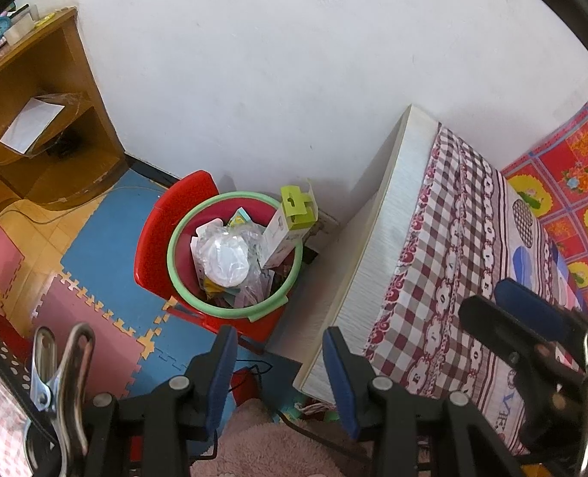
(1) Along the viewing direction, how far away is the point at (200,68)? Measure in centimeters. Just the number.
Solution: 43.3
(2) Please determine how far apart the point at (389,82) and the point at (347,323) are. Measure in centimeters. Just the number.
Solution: 34.5
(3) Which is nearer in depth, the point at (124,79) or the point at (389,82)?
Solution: point at (389,82)
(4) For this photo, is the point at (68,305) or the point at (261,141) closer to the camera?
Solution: point at (261,141)
